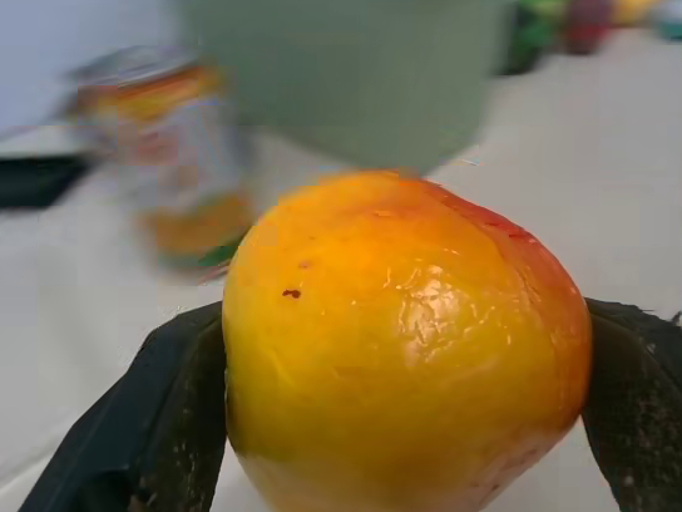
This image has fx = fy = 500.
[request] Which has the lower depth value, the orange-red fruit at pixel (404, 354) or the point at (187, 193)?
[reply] orange-red fruit at pixel (404, 354)
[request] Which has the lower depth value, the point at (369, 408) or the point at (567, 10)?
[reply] point at (369, 408)
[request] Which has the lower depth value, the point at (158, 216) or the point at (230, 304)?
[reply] point at (230, 304)
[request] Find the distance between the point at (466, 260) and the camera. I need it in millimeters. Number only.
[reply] 72
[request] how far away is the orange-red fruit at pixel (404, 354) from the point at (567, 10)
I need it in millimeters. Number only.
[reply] 476
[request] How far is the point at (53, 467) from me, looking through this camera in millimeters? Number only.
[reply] 59
